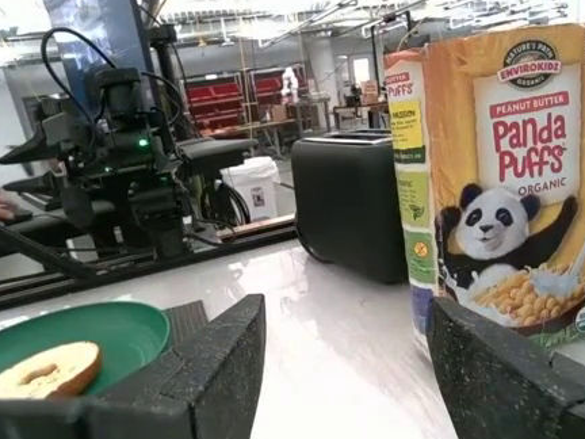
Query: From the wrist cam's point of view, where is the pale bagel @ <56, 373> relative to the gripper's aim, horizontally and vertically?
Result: 246 mm left, then 202 mm down.
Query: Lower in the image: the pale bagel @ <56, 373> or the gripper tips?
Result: The pale bagel @ <56, 373>.
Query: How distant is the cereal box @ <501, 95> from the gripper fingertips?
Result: Around 266 mm.
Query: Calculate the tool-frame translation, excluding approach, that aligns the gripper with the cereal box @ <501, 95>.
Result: 126 mm right, then 44 mm up.
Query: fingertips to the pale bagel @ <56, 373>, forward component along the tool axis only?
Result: Around 240 mm.
